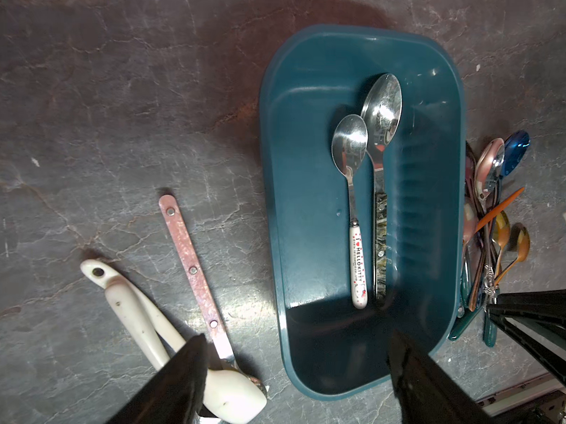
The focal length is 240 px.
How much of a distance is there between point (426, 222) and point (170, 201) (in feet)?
0.746

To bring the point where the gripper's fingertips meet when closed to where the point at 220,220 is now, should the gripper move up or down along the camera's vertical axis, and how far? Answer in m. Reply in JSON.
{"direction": "up", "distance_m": 0.043}

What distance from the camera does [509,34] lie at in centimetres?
26.4

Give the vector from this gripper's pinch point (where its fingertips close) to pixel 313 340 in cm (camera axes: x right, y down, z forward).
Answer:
(2.3, 6.6, 13.4)

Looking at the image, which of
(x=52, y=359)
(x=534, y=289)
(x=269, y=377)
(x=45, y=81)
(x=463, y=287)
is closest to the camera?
(x=45, y=81)

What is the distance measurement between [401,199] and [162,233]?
0.223 metres

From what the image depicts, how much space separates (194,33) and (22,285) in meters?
0.203

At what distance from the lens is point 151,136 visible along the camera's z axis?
182mm

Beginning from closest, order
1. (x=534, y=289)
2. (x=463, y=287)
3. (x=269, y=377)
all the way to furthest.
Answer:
(x=269, y=377)
(x=463, y=287)
(x=534, y=289)

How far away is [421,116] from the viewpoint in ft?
0.669

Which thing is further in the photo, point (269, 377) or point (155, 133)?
point (269, 377)

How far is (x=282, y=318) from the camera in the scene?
6.10 inches

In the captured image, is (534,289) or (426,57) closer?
(426,57)

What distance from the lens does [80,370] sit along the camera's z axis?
190mm

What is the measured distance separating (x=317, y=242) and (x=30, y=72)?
9.08 inches

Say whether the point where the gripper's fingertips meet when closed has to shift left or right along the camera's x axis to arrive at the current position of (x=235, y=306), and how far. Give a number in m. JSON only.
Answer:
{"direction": "left", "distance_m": 0.048}

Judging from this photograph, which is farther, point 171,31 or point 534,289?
point 534,289

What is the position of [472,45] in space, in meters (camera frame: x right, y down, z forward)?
(0.212, -0.175, 0.251)

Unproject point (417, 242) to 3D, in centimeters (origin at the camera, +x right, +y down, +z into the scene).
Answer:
(14.0, 3.0, 23.8)

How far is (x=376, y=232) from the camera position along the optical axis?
0.232 m

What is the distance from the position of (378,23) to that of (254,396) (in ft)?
1.100

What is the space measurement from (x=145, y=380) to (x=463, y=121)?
320mm

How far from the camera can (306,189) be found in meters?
0.217

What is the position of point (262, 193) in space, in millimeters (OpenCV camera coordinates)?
(-17, -15, 209)

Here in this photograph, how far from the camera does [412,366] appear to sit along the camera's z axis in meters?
0.074

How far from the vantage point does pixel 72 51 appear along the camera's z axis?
0.164 metres

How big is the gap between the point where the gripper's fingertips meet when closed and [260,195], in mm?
133
